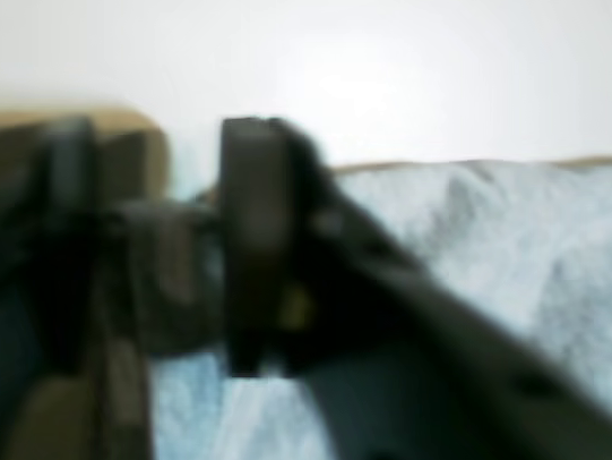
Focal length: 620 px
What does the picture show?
A blurry close-up of dark gripper parts in front of a rumpled light blue-grey cloth, with a plain white area behind.

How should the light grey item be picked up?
Pinch a raised fold gently and lift slowly so it doesn't slip or snag.

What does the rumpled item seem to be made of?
Soft woven or knitted fabric

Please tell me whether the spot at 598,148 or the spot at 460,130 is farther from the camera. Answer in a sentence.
Comparing how far the spot at 598,148 and the spot at 460,130 are from the camera, the farther is the spot at 598,148.

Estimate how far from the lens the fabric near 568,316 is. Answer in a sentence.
Measured from the camera, the fabric near 568,316 is 17 cm away.

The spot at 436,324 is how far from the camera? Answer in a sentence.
In this image, the depth of the spot at 436,324 is roughly 7 cm.

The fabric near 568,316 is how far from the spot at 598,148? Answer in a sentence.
In the real scene, the spot at 598,148 and the fabric near 568,316 are separated by 5 cm, point to point.

